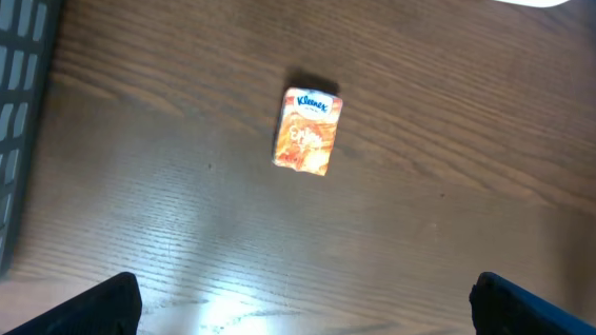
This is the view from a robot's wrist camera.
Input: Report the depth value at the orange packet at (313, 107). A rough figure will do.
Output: 311 mm
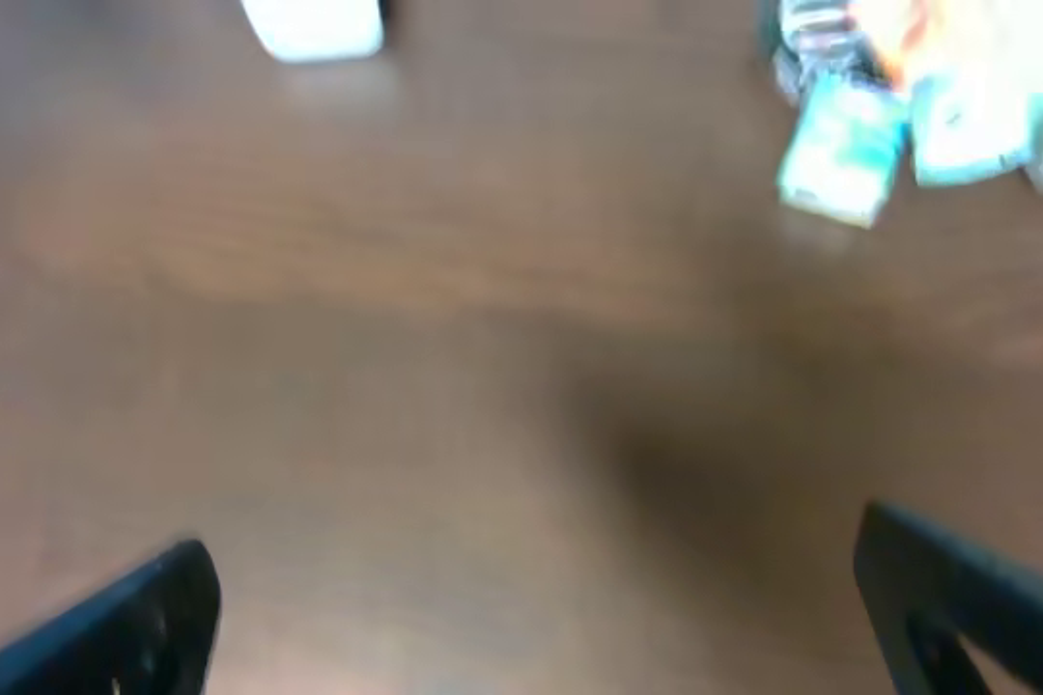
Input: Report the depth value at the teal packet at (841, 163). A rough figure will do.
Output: 332 mm
